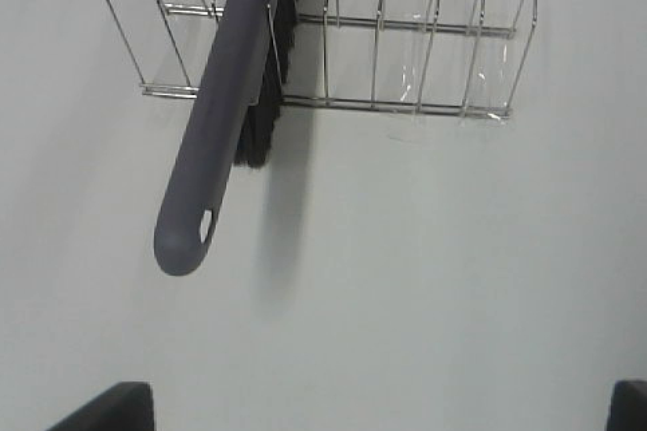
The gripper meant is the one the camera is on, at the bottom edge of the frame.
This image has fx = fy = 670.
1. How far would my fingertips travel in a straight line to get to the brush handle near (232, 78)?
13.2 inches
